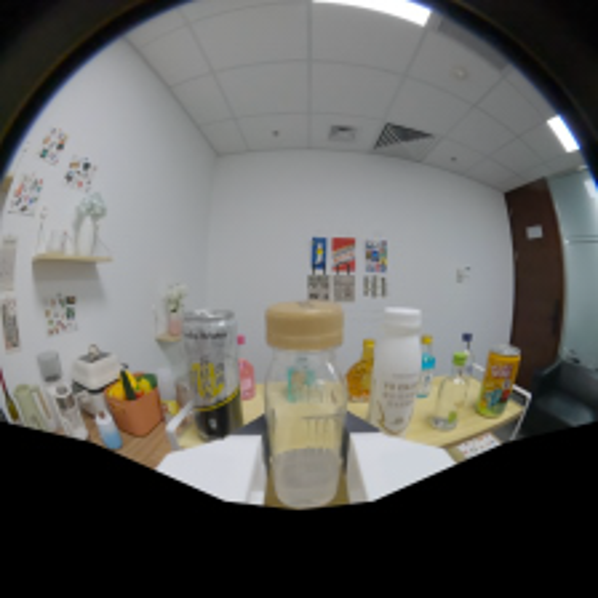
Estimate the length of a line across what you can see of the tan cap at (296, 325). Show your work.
True span ~ 3.1 cm
Opposite edges: (268, 325), (343, 325)
Span in pixels = 343 - 268 = 75 px
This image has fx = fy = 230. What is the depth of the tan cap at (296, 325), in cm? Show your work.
Depth = focal length * true span / span in pixels = 230 * 3.1 / 75 = 9.5 cm
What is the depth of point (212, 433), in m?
0.200
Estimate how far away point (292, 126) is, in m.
1.561
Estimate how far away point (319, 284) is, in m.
2.018
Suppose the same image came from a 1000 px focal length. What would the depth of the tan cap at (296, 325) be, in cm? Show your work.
Depth = focal length * true span / span in pixels = 1000 * 3.1 / 75 = 41.3 cm
